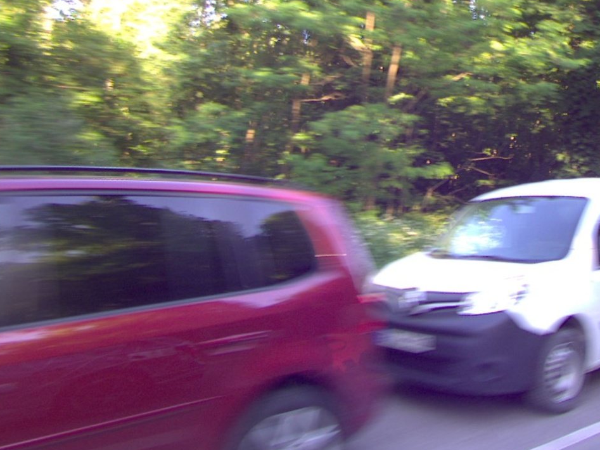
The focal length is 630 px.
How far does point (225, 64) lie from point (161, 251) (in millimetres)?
20888

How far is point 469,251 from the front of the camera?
5.18 metres

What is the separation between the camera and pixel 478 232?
554 centimetres

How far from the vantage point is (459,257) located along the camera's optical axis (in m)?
5.36

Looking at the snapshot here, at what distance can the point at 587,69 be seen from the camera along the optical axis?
16.7 metres

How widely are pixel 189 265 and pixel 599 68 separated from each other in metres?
14.3

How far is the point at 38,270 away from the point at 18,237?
15cm

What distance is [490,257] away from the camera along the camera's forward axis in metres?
4.95

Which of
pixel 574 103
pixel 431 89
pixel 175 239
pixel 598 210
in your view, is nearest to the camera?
pixel 175 239

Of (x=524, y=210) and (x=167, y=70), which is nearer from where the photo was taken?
(x=524, y=210)

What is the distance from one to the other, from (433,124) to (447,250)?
19.1 metres

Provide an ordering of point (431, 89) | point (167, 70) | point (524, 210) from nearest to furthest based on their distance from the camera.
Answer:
1. point (524, 210)
2. point (431, 89)
3. point (167, 70)

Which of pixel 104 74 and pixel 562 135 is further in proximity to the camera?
pixel 562 135

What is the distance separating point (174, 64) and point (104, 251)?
63.3 feet

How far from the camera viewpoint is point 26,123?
35.4 feet

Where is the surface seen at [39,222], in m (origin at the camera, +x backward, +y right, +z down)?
(-3.04, -1.15, -0.02)

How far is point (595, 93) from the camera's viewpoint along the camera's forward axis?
16562mm

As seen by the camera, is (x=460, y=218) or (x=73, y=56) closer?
(x=460, y=218)

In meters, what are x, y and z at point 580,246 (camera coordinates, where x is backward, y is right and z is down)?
(-4.73, 2.22, 0.17)

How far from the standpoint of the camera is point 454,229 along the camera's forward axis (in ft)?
19.7

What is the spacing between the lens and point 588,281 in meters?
4.61

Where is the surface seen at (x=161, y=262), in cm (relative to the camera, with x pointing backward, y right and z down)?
(-283, -58, 15)

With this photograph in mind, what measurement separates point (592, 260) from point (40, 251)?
3.94 metres
